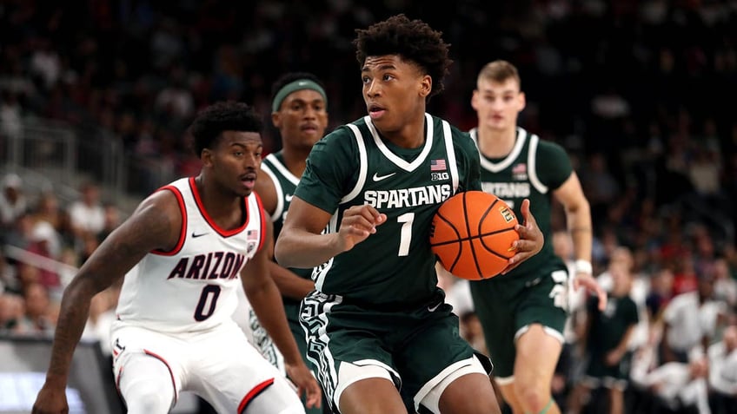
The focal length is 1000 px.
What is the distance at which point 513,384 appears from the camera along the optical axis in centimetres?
705

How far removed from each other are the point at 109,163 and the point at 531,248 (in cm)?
1143

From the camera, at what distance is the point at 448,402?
4.54 m

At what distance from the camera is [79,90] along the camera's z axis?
15.9m

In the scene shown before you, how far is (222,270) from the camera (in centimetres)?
557

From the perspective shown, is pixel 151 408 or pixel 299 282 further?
pixel 299 282

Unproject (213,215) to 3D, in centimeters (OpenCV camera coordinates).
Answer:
(-87, 5, 559)

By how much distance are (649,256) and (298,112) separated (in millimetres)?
10903

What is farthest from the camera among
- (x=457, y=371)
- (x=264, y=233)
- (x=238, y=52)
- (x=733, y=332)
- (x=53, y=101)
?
(x=238, y=52)

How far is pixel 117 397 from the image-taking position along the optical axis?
9031mm

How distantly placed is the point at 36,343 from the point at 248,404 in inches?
167

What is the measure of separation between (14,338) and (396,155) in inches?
216

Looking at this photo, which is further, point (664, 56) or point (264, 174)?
point (664, 56)

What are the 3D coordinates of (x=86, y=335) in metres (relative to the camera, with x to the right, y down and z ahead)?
(-2.94, 1.34, 10.43)

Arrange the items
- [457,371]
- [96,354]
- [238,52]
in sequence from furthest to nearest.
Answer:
[238,52], [96,354], [457,371]

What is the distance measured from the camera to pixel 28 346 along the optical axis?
8.88m

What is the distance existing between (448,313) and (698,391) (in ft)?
26.7

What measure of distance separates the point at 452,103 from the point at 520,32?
3.20 m

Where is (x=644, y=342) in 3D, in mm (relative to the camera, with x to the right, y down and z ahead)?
(3689, 1813, 13391)

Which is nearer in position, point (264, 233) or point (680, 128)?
point (264, 233)

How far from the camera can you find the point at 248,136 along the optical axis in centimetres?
566

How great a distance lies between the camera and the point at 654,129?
63.8 ft

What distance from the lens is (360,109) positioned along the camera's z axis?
18219mm
